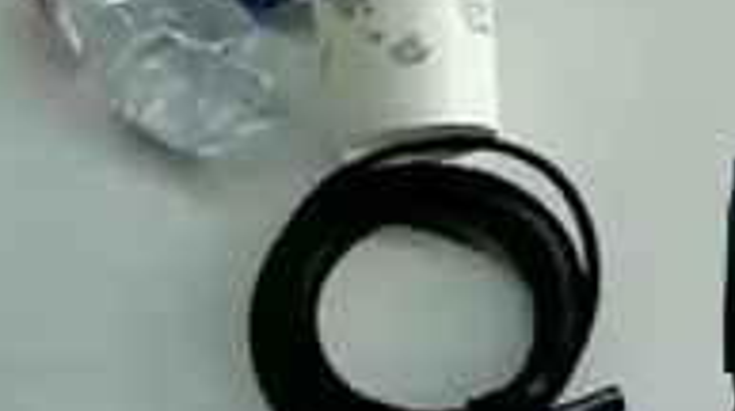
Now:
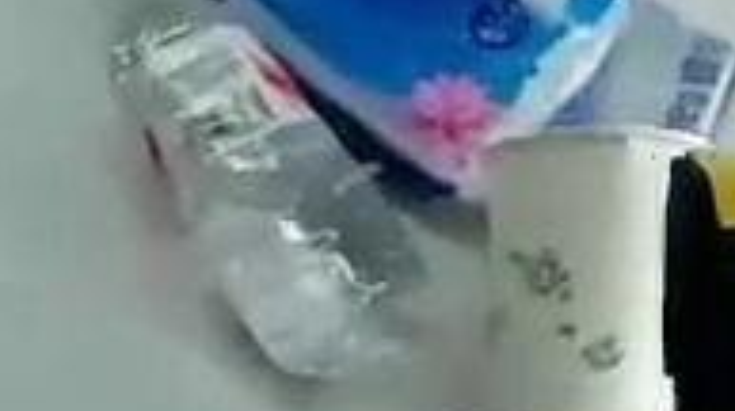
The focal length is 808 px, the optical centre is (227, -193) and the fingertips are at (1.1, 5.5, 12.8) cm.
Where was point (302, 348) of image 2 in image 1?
[184, 130]
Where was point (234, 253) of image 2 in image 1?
[110, 62]
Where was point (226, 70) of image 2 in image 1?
out of view
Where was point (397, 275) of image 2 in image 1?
[255, 65]
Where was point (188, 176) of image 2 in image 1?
out of view
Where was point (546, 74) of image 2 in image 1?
out of view
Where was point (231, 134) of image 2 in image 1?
out of view
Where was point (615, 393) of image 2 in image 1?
[425, 85]
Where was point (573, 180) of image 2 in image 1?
out of view
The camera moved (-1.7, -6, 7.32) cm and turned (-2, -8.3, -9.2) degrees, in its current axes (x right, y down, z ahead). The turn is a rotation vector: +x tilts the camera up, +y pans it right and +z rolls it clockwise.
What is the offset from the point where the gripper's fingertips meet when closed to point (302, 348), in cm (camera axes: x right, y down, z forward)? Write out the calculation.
Match in image 1: (184, 130)
Lens distortion: too large to triangulate
Estimated depth: about 20.9 cm
Right of the camera: about 2.3 cm
Down from the camera: about 16.8 cm
From the fingertips = (right, down, depth) - fingertips = (2.3, 16.8, 20.9) - (1.1, 5.5, 12.8) = (1.2, 11.3, 8.1) cm
If I closed now, would that point be between the fingertips? no
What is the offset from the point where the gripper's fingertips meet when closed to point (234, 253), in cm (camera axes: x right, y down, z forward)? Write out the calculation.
Match in image 1: (110, 62)
Lens distortion: too large to triangulate
Estimated depth: about 22.9 cm
Right of the camera: about 0.2 cm
Down from the camera: about 14.2 cm
From the fingertips = (right, down, depth) - fingertips = (0.2, 14.2, 22.9) - (1.1, 5.5, 12.8) = (-0.9, 8.7, 10.1) cm
If I closed now, would that point be between the fingertips? no
